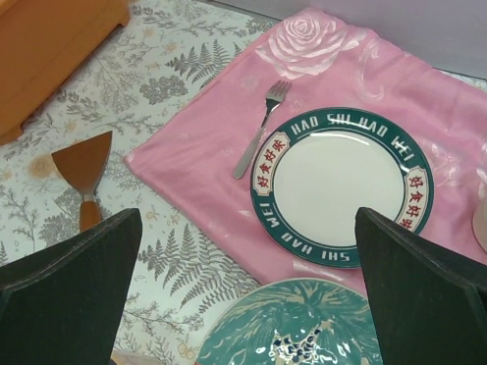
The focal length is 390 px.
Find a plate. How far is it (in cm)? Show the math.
Position in the image: (332, 163)
Endpoints: (264, 226), (414, 141)
Span in the image = √((414 − 264)² + (226 − 141)²) = 172 px
Real span ≈ 19.8 cm
Depth = focal length × real span / span in the image = 390 × 19.8 / 172 = 44.9 cm
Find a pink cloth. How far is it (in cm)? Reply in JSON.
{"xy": [339, 65], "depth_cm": 52.2}
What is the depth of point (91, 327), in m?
0.103
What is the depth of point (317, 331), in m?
0.370
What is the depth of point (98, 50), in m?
0.628
